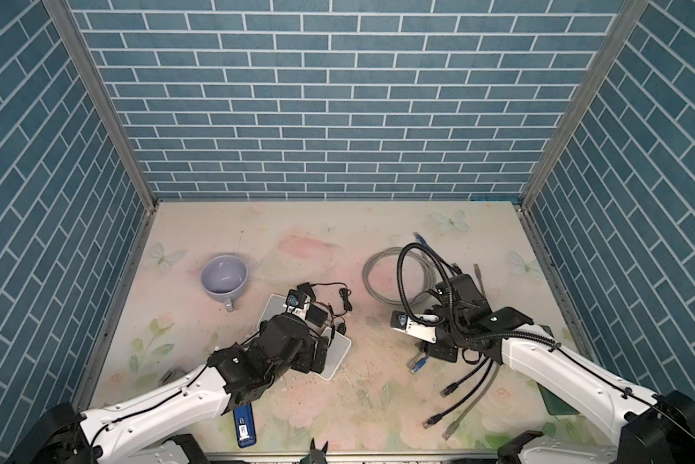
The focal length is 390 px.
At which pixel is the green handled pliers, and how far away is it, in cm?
(316, 455), 78.0 cm
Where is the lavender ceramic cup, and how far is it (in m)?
(223, 276), 1.028 m
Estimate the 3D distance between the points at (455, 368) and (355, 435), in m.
0.274
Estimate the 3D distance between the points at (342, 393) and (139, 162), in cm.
86.1
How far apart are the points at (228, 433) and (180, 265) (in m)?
0.471
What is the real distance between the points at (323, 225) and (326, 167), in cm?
17.5
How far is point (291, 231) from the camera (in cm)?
116.7
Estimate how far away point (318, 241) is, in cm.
114.0
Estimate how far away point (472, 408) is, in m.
0.844
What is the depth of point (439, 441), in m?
0.807
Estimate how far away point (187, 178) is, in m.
1.218
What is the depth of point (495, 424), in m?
0.833
